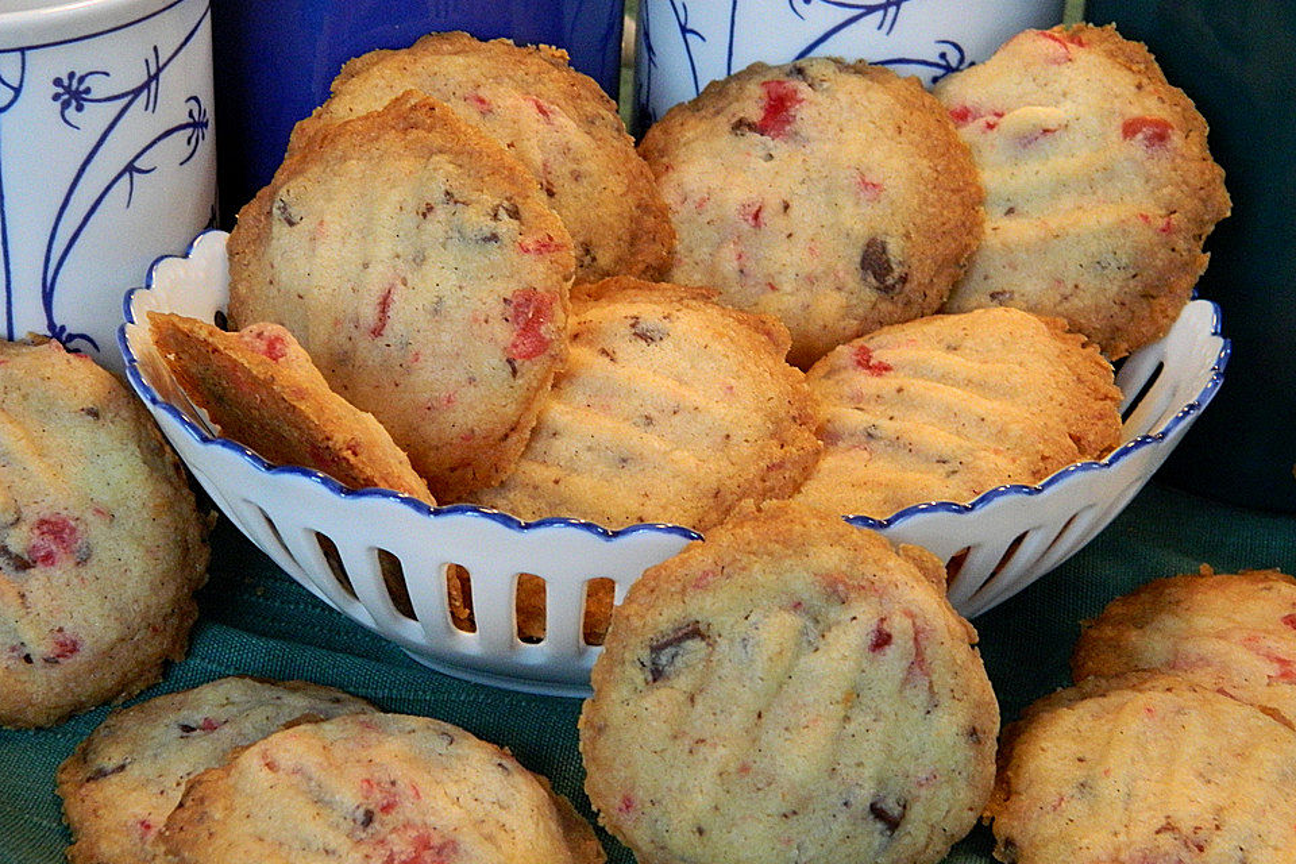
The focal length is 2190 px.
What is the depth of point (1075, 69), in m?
0.45
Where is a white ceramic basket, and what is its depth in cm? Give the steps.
Location: (573, 547)
Edges: (232, 515), (1123, 506)
Span in the image = √((1123 - 232)² + (515 - 506)²) = 891 px
Real span ≈ 15.8 cm
Depth = focal length · real span / span in the image = 2190 · 15.8 / 891 = 38.8 cm
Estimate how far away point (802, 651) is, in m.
0.36
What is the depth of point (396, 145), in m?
0.40
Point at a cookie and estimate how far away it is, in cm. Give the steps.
Location: (415, 281)
Edges: (321, 131), (520, 451)
Span in the image = √((520 - 321)² + (451 - 131)²) = 377 px
Real span ≈ 6.8 cm
Depth = focal length · real span / span in the image = 2190 · 6.8 / 377 = 39.5 cm
